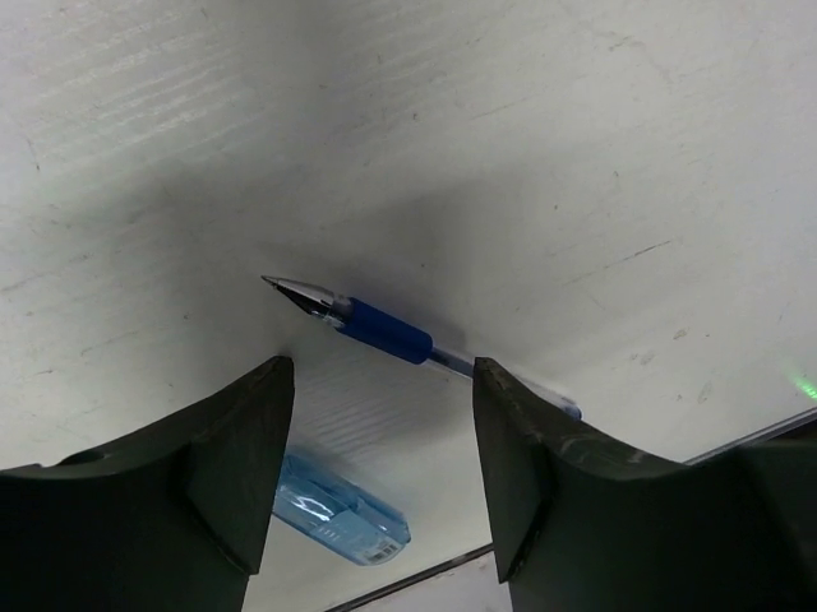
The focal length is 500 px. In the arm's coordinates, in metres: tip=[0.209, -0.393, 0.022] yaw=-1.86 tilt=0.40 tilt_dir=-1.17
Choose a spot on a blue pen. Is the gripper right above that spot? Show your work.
Blue pen: pixel (350, 315)
Spot straight below the gripper: (374, 351)
Offset right in the picture: about -0.007 m
Offset up in the picture: about 0.019 m
Picture right, in the arm's axes = (cos(yaw), sin(yaw)) = (cos(-1.86), sin(-1.86)) = (-0.285, -0.958)
Picture up, in the arm's axes = (-sin(yaw), cos(yaw)) = (0.958, -0.285)
Move = offset right * picture right + offset up * picture up = -0.007 * (-0.285, -0.958) + 0.019 * (0.958, -0.285) = (0.020, 0.001) m
Target = tip + move = (0.209, -0.393) + (0.020, 0.001) = (0.229, -0.392) m
Distance to move = sqrt(0.020^2 + 0.001^2) = 0.02002 m
Lined up (within 0.02 m)? 0.02002 >= 0.02, so no
